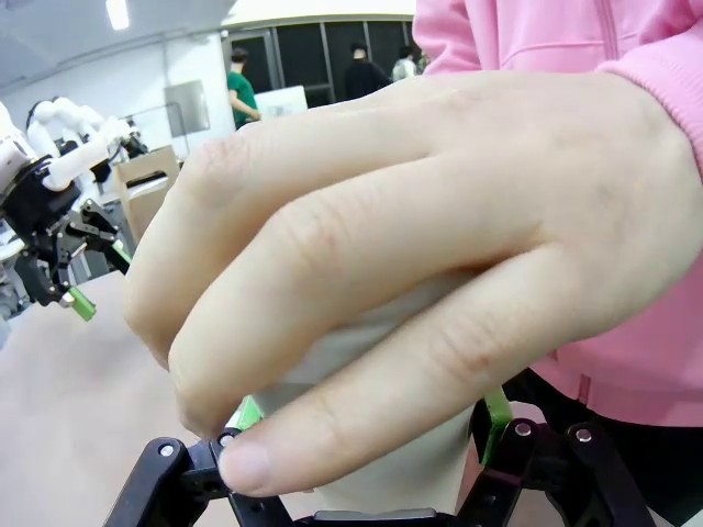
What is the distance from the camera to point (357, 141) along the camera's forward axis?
0.249 feet

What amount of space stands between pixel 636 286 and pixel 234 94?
4.413 m

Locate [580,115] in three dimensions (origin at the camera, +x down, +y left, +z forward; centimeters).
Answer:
(-3.8, -5.5, 8.0)

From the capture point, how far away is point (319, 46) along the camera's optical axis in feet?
18.400

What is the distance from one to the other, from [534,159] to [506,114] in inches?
0.60

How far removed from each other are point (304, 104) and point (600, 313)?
17.362ft

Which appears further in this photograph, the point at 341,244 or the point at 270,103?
the point at 270,103

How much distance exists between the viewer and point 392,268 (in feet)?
0.221

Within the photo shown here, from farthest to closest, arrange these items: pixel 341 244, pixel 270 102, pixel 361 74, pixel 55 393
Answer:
pixel 270 102
pixel 361 74
pixel 55 393
pixel 341 244

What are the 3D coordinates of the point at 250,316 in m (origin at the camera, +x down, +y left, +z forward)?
(0.008, 0.017, 0.068)

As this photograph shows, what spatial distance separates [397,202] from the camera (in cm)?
6.7

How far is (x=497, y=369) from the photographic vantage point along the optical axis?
0.067 metres

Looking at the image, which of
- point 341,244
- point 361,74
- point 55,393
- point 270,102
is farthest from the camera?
point 270,102

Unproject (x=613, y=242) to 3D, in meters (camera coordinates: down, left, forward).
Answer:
(-0.006, -0.054, 0.070)

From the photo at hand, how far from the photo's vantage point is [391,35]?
5679 millimetres

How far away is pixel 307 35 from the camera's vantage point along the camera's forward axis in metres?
5.479

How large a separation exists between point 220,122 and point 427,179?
20.901 ft

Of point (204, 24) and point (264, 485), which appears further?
point (204, 24)

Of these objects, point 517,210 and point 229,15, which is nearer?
point 517,210

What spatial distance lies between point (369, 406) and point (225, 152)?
0.182 ft

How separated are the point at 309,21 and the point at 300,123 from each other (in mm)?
6534

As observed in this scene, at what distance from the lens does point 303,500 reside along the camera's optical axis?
249 millimetres

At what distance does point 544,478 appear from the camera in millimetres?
87
